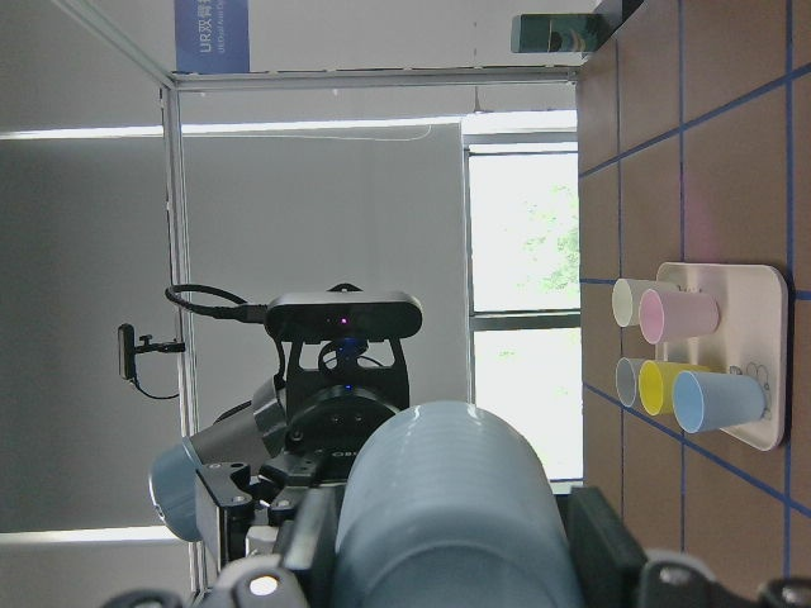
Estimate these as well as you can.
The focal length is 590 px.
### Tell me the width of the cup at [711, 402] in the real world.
roughly 6.3 cm

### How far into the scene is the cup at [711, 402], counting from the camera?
roughly 68.3 cm

